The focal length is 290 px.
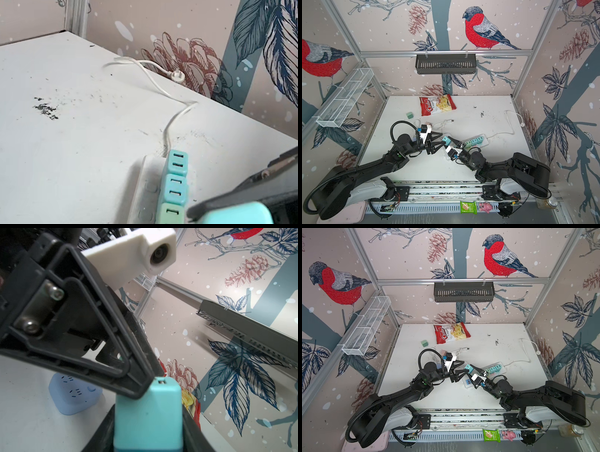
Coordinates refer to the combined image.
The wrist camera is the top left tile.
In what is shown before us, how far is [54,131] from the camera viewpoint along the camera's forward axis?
1.645ft

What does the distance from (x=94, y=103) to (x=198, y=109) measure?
0.21m

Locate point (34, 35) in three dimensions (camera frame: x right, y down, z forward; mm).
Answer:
(-269, -181, 801)

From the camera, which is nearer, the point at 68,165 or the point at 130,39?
the point at 68,165

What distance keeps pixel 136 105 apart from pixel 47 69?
193 millimetres

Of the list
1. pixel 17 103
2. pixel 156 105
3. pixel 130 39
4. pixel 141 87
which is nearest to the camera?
pixel 17 103

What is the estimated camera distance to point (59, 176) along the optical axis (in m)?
0.43

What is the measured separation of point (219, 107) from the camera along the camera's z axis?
2.181ft

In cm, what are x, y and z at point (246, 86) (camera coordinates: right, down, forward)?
(24.4, -5.9, 69.4)

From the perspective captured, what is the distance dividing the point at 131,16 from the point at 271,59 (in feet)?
1.24

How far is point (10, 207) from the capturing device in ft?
1.25

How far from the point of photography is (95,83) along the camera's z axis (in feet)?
2.10

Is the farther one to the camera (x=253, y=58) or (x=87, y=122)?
(x=253, y=58)

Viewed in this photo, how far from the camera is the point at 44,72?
25.22 inches

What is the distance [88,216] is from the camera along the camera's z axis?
38.6cm

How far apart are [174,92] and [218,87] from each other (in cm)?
13.3

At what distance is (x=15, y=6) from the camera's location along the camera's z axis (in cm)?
72.6
